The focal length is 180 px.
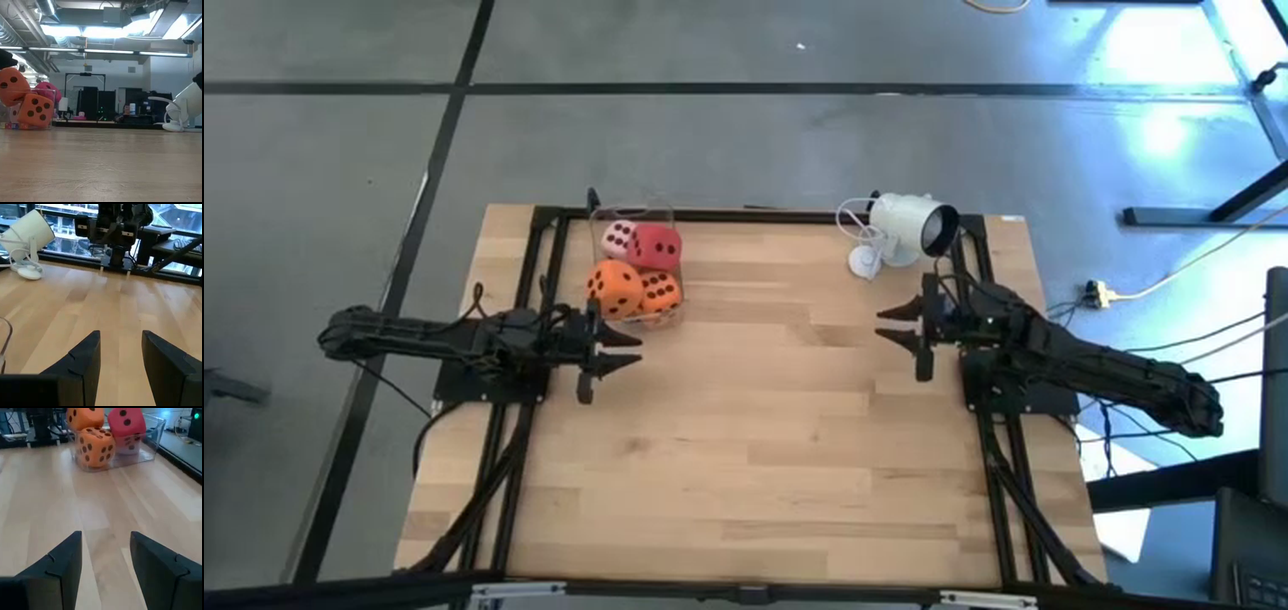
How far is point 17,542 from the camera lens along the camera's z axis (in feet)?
0.937

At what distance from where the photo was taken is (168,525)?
1.054 ft

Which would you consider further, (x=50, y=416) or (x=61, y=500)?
(x=50, y=416)

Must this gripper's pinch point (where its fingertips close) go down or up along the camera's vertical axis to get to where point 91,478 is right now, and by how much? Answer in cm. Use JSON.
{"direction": "up", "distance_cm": 9.5}

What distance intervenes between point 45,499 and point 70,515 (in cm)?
8.2

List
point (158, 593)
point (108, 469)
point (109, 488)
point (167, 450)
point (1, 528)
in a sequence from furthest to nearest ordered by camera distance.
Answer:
point (167, 450), point (108, 469), point (109, 488), point (1, 528), point (158, 593)

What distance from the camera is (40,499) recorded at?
384 mm

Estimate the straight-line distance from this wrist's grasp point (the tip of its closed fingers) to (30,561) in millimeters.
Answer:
191

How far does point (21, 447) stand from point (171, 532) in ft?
1.950

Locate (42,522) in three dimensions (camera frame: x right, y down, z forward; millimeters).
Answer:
(-105, 25, 324)

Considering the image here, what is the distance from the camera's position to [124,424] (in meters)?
0.446

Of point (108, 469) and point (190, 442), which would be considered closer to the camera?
point (108, 469)

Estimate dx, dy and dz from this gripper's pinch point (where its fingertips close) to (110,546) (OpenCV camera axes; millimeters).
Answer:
(9, 40, 172)

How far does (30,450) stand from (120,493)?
1.309 feet

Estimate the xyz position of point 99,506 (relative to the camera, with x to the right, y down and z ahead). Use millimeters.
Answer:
(-4, -5, 364)

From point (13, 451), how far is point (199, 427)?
3265mm

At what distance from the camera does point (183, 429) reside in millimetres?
3390

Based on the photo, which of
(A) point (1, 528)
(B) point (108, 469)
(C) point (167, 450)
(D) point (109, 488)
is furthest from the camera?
(C) point (167, 450)

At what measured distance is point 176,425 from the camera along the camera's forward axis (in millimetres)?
3532

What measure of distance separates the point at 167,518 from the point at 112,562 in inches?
5.56

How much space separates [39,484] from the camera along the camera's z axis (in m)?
0.435

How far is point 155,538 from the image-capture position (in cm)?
29.7

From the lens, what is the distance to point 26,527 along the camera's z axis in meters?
0.314

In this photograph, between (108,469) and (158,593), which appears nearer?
(158,593)

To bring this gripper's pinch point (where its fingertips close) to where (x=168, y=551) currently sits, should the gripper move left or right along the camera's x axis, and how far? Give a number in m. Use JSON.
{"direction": "right", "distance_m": 0.024}

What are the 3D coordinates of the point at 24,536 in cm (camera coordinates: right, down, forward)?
(-12.8, 4.5, 29.7)

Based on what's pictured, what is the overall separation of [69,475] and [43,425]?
0.963 feet
